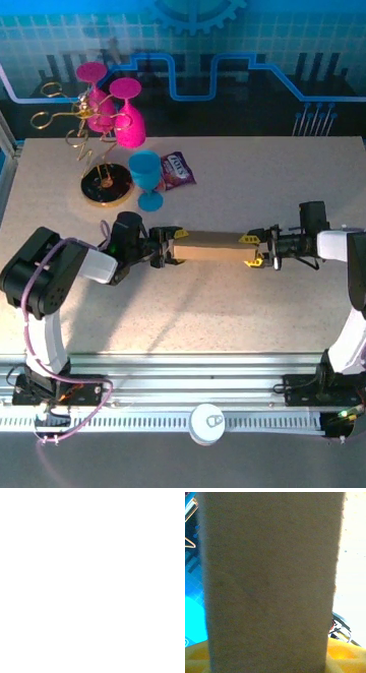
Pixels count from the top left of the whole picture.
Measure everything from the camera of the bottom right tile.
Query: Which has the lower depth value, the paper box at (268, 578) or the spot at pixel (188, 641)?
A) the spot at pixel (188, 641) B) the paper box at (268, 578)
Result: B
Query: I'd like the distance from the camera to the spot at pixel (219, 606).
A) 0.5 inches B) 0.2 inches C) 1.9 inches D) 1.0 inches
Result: C
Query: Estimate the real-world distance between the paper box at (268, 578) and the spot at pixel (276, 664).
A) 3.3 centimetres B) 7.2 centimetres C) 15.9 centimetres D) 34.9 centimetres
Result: A
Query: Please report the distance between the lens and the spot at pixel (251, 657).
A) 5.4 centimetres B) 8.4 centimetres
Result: A
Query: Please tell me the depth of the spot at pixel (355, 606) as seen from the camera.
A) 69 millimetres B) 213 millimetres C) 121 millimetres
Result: B
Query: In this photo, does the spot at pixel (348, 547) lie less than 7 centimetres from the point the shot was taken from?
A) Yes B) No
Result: B
